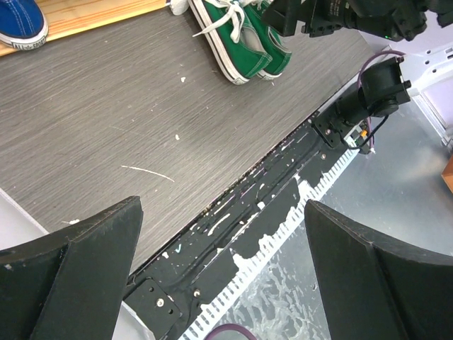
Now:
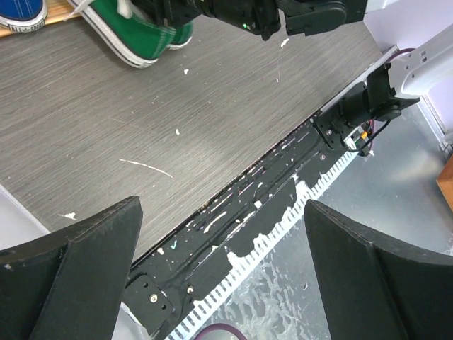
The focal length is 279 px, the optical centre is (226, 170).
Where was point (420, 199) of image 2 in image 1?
[427, 195]
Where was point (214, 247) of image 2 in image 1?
[219, 249]
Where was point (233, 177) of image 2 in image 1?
[235, 179]
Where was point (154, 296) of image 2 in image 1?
[161, 300]
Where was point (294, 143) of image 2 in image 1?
[294, 144]
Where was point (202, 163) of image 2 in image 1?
[203, 167]
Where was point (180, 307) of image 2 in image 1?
[187, 311]
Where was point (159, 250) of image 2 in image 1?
[164, 254]
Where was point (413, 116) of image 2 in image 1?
[412, 113]
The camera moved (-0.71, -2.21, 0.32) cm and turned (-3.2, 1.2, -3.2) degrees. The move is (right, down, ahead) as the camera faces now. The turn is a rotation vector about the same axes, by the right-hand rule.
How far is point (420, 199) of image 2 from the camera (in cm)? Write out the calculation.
Match in image 1: (427, 195)
Lens distortion: small
With the camera's turn undone = (427, 195) rotated by (3.2, -1.2, 3.2) degrees = (416, 190)
Shift in y = 190 - 199 = -9 px, too small to triangulate
Depth by eye: about 66.6 cm
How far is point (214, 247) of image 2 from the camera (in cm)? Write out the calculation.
Match in image 1: (219, 249)
Lens distortion: small
With the camera's turn undone = (219, 249) rotated by (3.2, -1.2, 3.2) degrees = (209, 232)
Shift in y = 232 - 247 = -15 px
Pixels from centre = 232 - 170 = 62 px
Depth = (focal length * move down - pixels from centre * move ahead) / shift = (279 * (-2.21) - 62 * 0.32) / (-15) = (-616.59 - 19.84) / (-15) = -636.43 / (-15) = 42.4 cm
